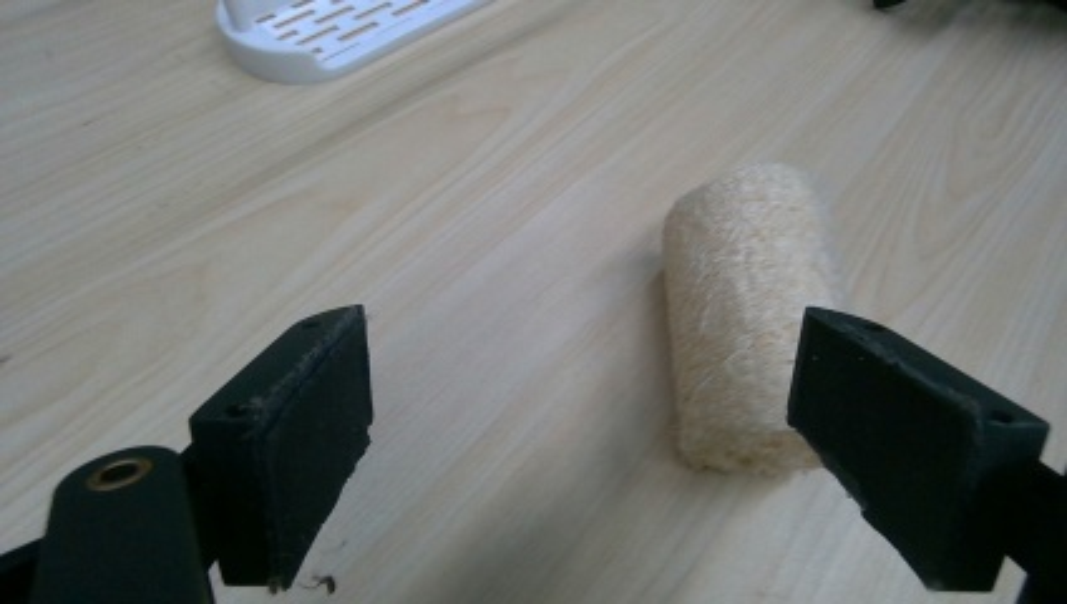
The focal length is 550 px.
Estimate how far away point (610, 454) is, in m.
0.159
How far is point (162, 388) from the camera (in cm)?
15.9
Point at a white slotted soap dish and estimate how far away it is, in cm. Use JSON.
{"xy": [320, 36], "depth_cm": 25.0}
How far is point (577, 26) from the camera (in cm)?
27.4
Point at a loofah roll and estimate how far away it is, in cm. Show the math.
Location: (751, 270)
Edges: (744, 169), (767, 472)
Size in the image = √((767 − 744)² + (472 − 169)²) = 304 px
Physical size ≈ 8.4 cm
Depth = focal length × physical size / size in the image = 550 × 8.4 / 304 = 15.2 cm
